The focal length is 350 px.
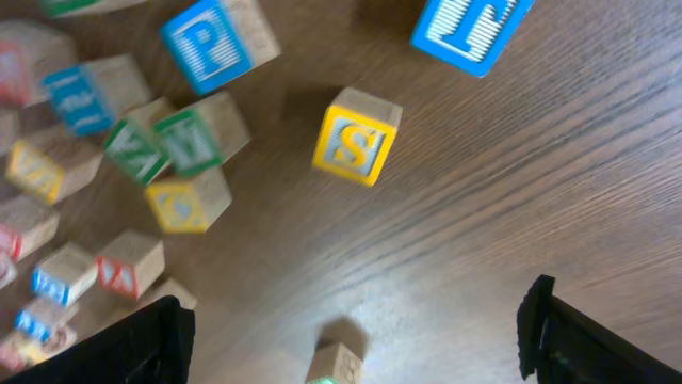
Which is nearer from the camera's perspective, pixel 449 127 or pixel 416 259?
pixel 449 127

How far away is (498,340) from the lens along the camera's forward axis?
0.765 ft

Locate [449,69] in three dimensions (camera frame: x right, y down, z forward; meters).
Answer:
(0.050, -0.055, 0.156)

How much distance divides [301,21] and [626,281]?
220 mm

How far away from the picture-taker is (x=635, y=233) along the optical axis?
0.571 ft

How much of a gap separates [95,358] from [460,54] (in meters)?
0.13

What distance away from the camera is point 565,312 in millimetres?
77

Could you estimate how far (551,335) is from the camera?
8.2cm

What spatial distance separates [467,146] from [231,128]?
0.398ft

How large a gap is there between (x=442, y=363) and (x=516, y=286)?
92mm

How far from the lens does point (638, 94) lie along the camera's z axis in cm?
14.4

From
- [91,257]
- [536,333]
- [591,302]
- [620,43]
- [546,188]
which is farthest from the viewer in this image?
[91,257]

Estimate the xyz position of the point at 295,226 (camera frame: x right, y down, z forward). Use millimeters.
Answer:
(-27, 23, 222)

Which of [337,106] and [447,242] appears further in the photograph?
[447,242]

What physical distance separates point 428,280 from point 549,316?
140 mm

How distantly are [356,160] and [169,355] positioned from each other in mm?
101

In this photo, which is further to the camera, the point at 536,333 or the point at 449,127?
the point at 449,127

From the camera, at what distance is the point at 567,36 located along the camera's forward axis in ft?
0.46

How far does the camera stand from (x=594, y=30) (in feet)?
0.45

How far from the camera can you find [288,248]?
233 millimetres

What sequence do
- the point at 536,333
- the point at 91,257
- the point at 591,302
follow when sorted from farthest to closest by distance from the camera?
1. the point at 91,257
2. the point at 591,302
3. the point at 536,333

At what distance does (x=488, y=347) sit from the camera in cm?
23.8

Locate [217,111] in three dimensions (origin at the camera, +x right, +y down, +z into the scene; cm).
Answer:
(-6.1, -4.0, 17.4)
